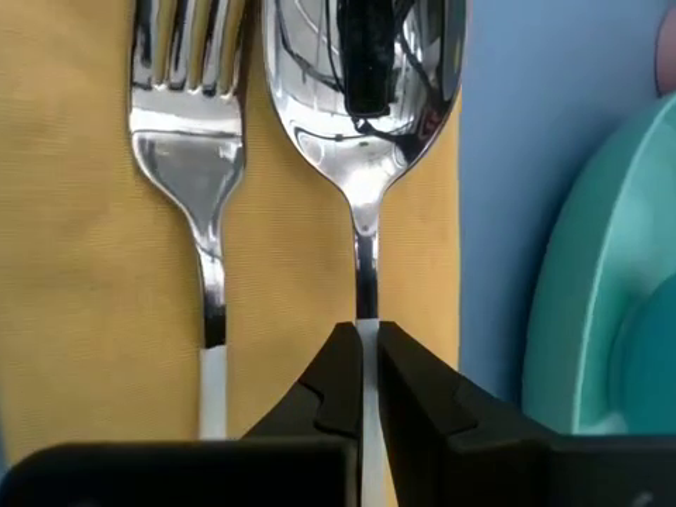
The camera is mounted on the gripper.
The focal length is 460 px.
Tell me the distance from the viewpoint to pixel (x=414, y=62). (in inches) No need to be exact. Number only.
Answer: 4
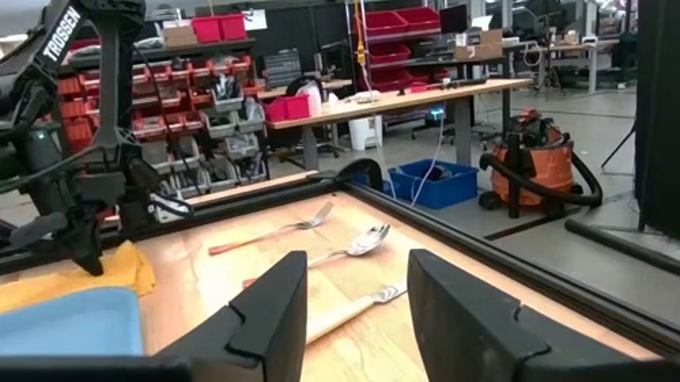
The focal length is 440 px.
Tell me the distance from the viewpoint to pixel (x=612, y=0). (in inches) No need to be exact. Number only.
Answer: 195
